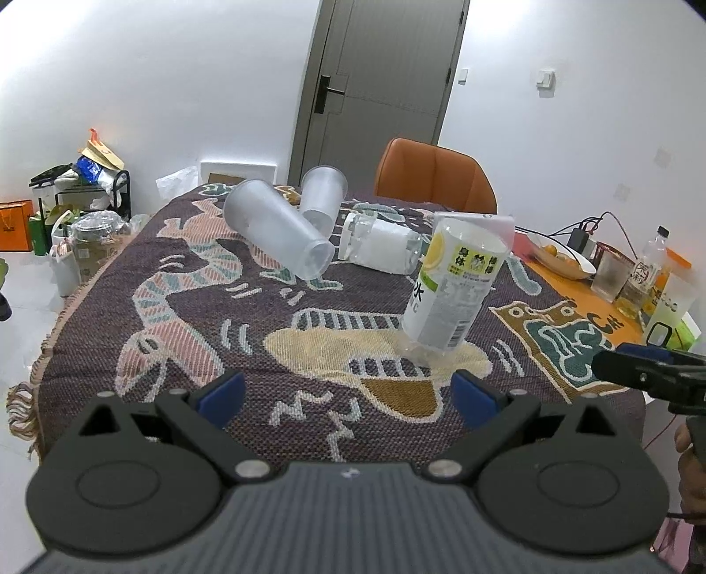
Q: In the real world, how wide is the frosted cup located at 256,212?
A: Around 0.07 m.
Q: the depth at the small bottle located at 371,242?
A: Around 0.41 m.
